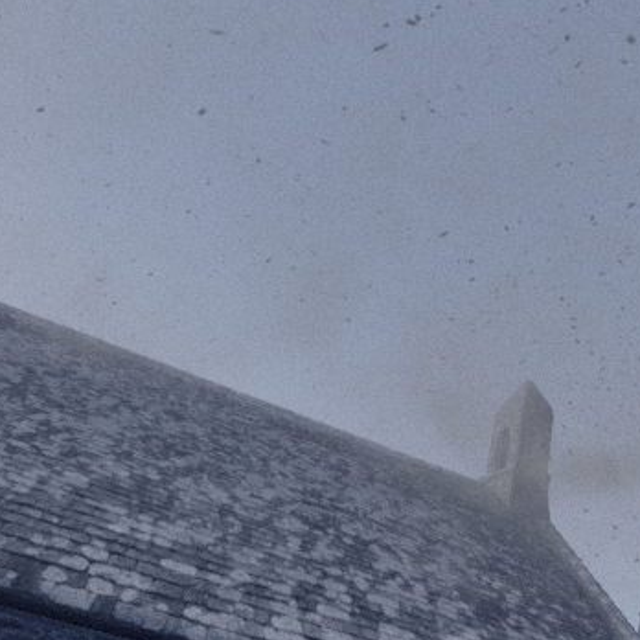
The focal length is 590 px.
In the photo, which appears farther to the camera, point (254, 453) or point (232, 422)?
point (232, 422)

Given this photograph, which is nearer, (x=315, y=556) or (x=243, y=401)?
(x=315, y=556)

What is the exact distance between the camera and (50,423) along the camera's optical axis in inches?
442

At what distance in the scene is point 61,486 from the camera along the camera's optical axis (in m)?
9.61

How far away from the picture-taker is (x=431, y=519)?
532 inches

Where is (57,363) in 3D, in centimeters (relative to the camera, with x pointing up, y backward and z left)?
(-114, -1406, 594)

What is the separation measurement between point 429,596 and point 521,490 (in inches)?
281

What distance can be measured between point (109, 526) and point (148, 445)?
109 inches

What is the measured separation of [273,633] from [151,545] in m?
2.35

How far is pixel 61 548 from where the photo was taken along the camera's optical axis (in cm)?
830

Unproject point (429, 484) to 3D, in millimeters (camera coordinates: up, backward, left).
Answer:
(-4617, -15520, -3036)

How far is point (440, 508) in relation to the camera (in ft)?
46.9

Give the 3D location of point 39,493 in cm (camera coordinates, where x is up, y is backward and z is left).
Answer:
(-276, -924, 428)

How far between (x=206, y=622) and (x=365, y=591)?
3.16 metres

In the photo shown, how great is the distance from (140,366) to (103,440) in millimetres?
4509

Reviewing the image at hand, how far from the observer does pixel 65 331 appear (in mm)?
15736

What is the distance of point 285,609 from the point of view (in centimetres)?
875

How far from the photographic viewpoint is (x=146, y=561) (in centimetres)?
866

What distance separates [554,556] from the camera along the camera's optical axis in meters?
14.3

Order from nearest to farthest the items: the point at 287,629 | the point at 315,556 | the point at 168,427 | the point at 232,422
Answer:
the point at 287,629
the point at 315,556
the point at 168,427
the point at 232,422

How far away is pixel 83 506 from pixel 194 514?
71.0 inches

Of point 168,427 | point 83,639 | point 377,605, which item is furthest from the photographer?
point 168,427
